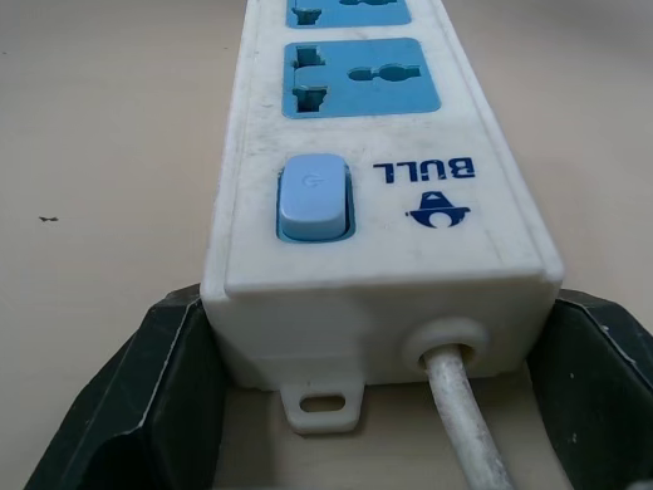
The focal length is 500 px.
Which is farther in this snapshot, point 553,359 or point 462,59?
point 462,59

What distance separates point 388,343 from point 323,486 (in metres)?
0.028

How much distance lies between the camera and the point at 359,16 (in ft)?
0.402

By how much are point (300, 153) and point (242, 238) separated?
0.069 ft

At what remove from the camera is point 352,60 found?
109mm

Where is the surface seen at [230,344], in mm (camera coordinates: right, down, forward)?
(-15, 16, 79)

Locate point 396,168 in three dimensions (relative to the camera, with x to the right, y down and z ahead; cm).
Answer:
(1.2, -1.3, 8.6)

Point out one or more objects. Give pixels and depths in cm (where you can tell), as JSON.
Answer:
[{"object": "thin white cord", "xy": [465, 400]}, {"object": "pale blue switch", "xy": [313, 196], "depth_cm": 7.8}]

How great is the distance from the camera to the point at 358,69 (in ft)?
0.352

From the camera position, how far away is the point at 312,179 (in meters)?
0.080

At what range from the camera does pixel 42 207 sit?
131 millimetres

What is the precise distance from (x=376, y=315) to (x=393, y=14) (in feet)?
0.275

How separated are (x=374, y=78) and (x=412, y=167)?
29mm

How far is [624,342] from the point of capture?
0.217 feet

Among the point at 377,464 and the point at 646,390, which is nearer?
the point at 646,390

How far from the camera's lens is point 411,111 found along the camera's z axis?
0.317 ft

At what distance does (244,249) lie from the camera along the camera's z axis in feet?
0.248
